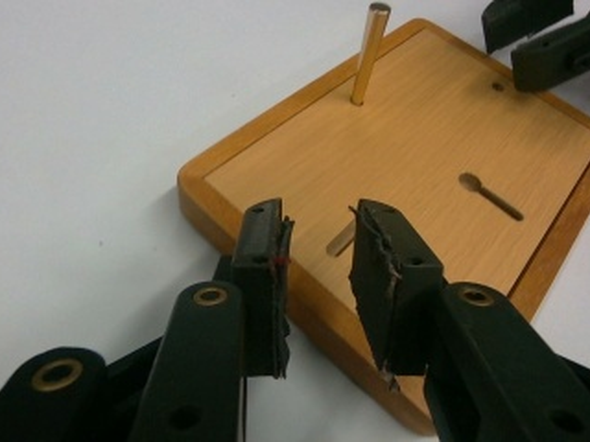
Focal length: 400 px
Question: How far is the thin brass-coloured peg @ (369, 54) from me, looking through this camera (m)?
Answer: 0.158 m

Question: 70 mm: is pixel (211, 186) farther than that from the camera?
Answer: yes

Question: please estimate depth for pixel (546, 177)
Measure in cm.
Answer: 16.9 cm

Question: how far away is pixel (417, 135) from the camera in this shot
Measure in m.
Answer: 0.170 m

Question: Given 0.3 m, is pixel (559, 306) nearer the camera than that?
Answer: yes

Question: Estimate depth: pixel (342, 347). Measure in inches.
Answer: 4.8 in

